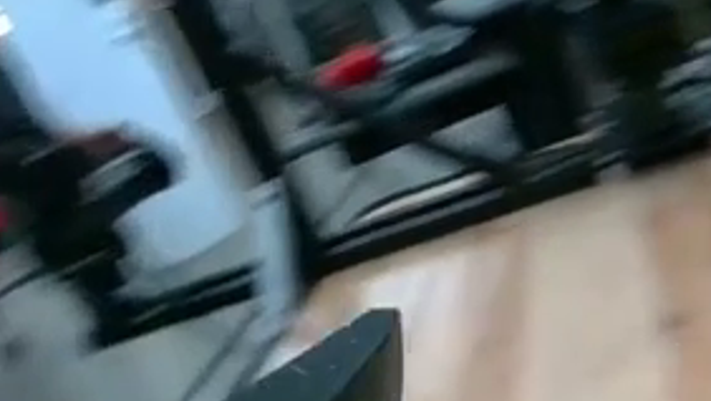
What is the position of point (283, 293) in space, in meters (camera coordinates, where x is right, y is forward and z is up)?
(-0.061, 0.763, -0.084)

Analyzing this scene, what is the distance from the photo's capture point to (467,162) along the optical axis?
2.520ft

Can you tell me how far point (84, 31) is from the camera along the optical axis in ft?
13.470

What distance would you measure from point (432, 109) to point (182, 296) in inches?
18.75

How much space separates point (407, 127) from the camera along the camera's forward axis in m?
0.772

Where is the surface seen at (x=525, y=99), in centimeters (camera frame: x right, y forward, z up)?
(25.5, 119.5, 15.0)

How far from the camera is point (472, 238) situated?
742 mm

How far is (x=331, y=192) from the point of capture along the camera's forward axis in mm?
891

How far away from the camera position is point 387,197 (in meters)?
0.891

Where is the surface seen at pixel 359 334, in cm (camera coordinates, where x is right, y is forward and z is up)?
(0.1, 9.7, -1.6)

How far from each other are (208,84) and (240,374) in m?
0.270

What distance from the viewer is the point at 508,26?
1.183m

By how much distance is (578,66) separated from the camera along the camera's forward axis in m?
0.719

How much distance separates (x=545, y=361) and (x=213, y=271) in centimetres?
51.1

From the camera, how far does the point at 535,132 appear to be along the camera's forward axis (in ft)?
3.883

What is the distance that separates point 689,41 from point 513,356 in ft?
1.187

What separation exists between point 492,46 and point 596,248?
689 mm
